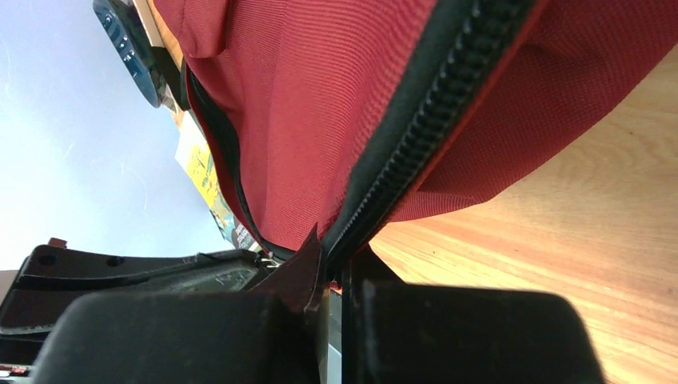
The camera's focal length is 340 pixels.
Depth of the spot at <500, 132> from the viewer?
(A) 47 millimeters (B) 103 millimeters (C) 10 millimeters (D) 22 millimeters
Answer:
(B)
What's the camera's distance to the spot at <315, 365>?
(A) 195 millimeters (B) 63 millimeters (C) 36 millimeters (D) 111 millimeters
Answer:
(B)
Length of the straight line joining the spot at <153, 192> and the spot at <675, 181>?
(A) 1340 millimeters (B) 752 millimeters
Answer:
(B)
